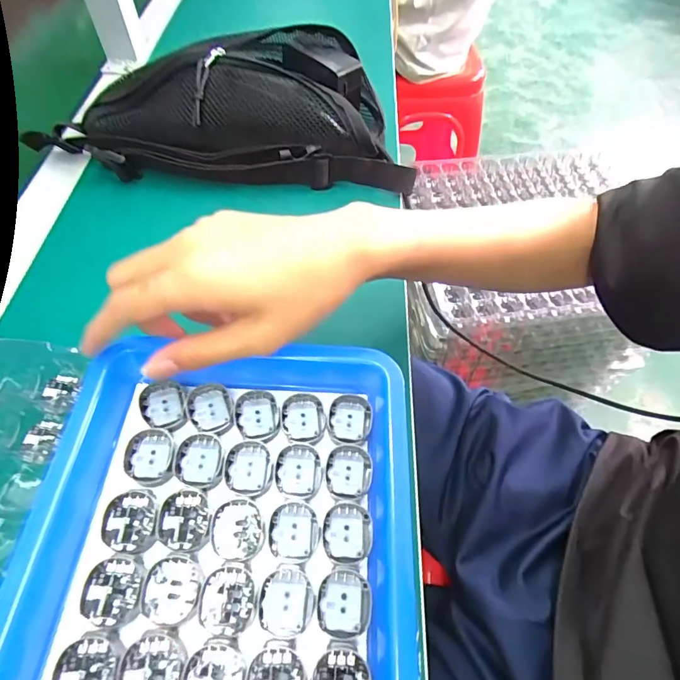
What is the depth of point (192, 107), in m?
0.37
